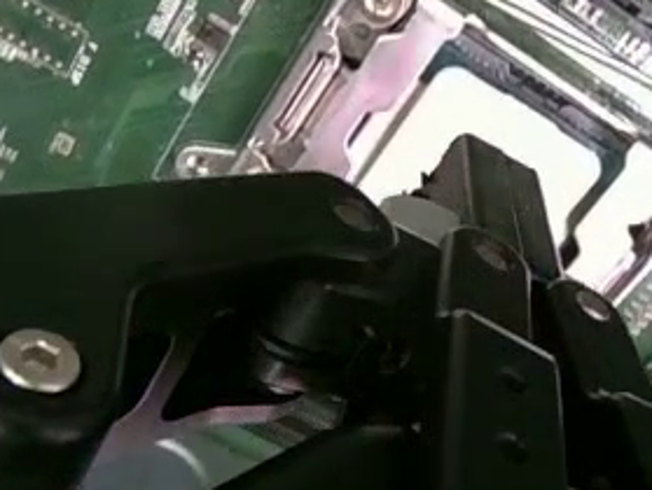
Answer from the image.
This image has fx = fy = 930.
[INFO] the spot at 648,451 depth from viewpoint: 9.0 centimetres
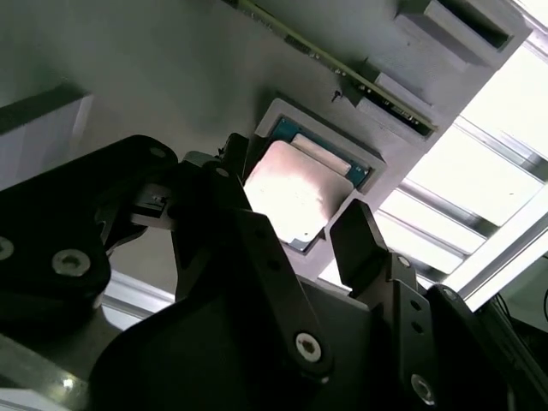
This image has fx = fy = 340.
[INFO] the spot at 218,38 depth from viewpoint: 13.4 centimetres
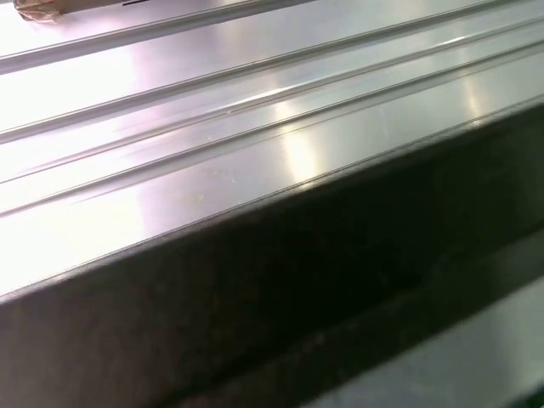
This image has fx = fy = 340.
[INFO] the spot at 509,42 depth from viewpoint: 24.5 centimetres
